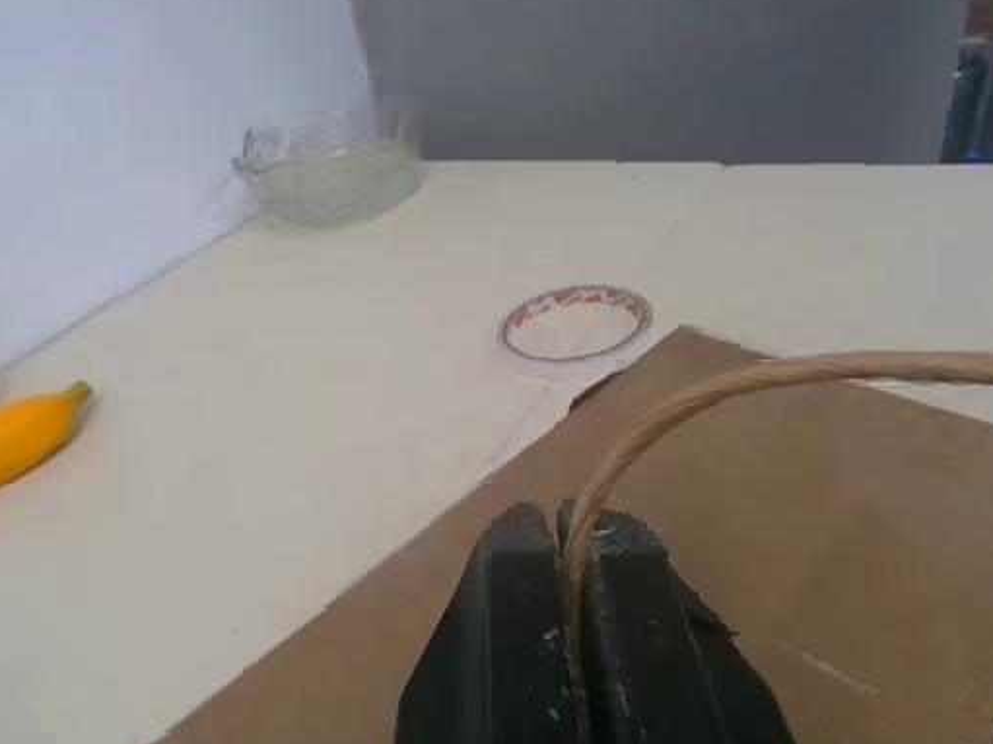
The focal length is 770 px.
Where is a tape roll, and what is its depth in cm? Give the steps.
Position in the image: (589, 366)
Opposite edges: (500, 333), (650, 333)
Span in pixels = 650 - 500 = 150 px
Actual span ≈ 8.9 cm
Distance = focal length * actual span / span in pixels = 770 * 8.9 / 150 = 45.7 cm
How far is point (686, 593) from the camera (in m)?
0.074
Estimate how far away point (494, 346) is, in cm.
45.8
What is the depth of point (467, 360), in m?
0.452
